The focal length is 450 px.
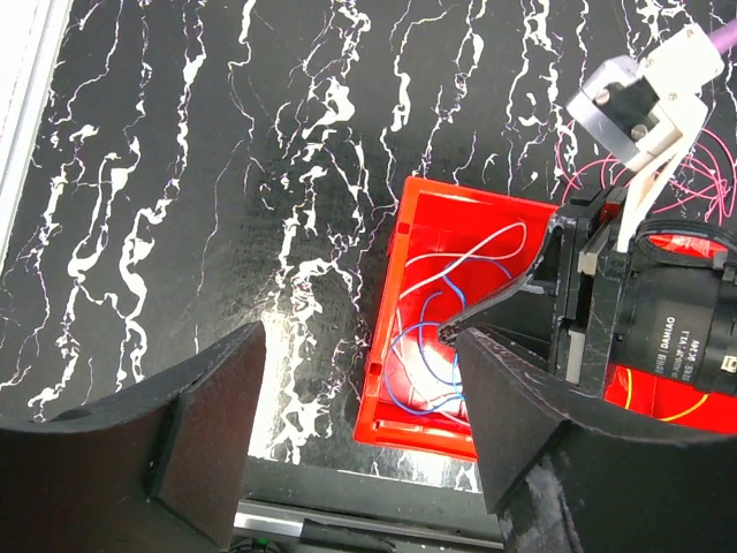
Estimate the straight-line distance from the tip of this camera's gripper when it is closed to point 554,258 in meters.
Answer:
0.10

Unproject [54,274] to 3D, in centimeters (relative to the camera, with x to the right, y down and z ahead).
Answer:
(-24.8, -0.5, 34.9)

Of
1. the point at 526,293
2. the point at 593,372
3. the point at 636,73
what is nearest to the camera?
the point at 636,73

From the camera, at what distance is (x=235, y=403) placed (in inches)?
4.45

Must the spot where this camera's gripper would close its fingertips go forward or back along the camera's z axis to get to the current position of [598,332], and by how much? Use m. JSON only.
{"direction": "forward", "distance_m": 0.035}

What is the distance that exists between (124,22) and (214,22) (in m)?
0.07

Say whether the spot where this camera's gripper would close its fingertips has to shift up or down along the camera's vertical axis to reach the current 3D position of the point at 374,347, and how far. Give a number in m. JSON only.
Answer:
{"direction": "down", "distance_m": 0.022}

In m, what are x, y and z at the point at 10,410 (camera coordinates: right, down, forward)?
(-0.273, 0.099, 0.337)

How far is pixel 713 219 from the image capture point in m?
0.37

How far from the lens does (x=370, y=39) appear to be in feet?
1.25

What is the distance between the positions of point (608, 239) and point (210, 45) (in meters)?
0.35

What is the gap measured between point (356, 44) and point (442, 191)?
182 mm

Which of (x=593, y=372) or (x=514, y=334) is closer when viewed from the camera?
(x=593, y=372)

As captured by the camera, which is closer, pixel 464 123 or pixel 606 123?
pixel 606 123

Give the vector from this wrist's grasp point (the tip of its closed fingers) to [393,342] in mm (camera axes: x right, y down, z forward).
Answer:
(20, 29, 199)

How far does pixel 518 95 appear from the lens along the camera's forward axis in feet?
1.25

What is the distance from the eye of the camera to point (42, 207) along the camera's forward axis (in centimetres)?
35.4

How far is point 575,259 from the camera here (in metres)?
0.18

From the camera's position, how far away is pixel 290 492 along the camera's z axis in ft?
1.13

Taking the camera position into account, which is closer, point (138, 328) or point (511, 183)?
point (138, 328)

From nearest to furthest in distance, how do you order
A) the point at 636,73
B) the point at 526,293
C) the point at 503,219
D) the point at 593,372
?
1. the point at 636,73
2. the point at 593,372
3. the point at 526,293
4. the point at 503,219

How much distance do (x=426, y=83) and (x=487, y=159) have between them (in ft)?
0.27

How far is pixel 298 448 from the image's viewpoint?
0.34 m

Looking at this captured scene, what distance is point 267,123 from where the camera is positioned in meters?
0.37

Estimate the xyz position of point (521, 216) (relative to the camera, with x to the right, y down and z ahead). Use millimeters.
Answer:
(99, -43, 294)

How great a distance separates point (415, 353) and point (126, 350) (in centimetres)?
22.4

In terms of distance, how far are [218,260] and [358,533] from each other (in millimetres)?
235
